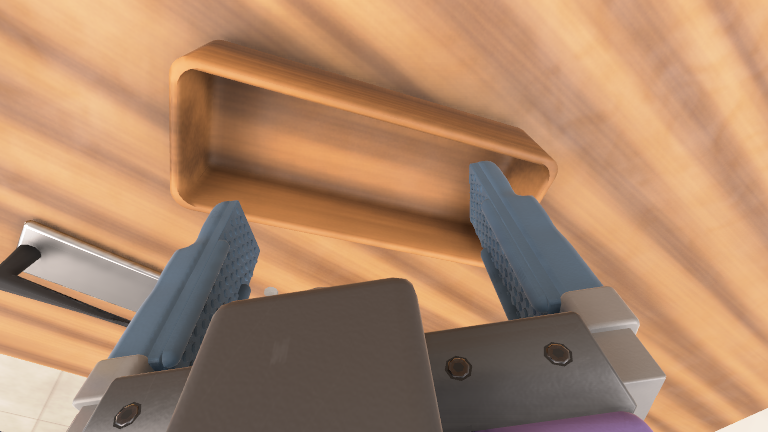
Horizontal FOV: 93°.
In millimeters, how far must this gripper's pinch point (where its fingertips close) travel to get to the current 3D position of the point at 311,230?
85

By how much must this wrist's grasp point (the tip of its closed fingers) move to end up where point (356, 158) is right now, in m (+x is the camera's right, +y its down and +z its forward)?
(-0.009, -0.038, 0.105)

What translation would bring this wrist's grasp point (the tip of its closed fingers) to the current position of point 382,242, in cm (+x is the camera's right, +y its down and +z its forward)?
(1.0, 2.1, 8.6)

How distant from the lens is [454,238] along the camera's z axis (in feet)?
0.899

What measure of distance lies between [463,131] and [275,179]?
13.7cm

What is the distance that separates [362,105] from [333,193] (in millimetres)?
94

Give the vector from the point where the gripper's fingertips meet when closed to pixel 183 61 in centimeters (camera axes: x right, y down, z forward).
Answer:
(-8.4, -7.0, 1.7)

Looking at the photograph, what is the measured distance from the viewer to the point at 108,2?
0.672ft

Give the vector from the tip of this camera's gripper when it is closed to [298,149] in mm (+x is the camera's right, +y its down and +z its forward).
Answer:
(-49, -43, 98)

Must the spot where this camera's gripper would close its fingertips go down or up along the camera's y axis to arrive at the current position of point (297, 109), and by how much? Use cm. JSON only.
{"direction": "up", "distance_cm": 6.7}

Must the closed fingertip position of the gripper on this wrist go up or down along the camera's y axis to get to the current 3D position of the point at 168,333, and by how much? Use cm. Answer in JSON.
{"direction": "down", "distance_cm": 3.4}

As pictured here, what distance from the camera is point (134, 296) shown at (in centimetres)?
31.8

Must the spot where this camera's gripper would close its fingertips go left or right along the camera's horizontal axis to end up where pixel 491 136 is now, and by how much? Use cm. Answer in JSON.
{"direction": "right", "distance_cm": 7.4}

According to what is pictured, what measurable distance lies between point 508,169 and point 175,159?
0.216 meters

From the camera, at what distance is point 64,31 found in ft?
0.693

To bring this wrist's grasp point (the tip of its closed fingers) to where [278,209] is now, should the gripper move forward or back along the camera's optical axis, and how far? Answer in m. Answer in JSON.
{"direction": "forward", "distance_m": 0.080}

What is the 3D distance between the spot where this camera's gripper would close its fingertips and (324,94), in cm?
7.0

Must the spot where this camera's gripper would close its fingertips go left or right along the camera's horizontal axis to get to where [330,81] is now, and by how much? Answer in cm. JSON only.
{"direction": "left", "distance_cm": 2.0}

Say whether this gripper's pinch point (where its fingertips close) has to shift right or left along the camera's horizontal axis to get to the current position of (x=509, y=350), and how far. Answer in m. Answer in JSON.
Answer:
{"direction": "right", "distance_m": 0.034}

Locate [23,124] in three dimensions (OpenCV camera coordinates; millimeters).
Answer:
(-234, -59, 239)
